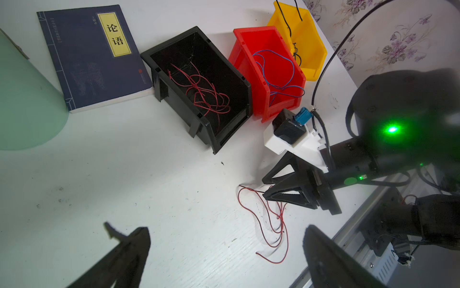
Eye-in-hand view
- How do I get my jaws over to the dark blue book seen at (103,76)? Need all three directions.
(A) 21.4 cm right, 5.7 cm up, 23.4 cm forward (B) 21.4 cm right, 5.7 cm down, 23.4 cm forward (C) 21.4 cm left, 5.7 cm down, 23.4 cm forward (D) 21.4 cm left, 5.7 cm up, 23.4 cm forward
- (D)
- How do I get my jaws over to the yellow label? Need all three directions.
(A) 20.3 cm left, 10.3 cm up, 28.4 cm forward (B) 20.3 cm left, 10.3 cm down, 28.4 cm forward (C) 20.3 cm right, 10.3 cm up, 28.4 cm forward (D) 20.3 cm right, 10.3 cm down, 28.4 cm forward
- (A)
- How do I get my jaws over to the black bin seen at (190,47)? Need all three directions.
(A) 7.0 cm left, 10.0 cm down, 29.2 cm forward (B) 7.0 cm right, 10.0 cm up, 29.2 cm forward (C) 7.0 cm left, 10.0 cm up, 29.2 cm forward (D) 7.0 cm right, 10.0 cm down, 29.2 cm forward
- (C)
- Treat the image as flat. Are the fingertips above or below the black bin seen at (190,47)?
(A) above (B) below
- (B)
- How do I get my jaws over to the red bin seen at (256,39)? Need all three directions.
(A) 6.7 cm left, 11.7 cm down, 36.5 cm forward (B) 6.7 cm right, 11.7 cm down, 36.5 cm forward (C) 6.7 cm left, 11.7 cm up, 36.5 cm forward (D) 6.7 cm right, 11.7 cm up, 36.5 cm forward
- (D)
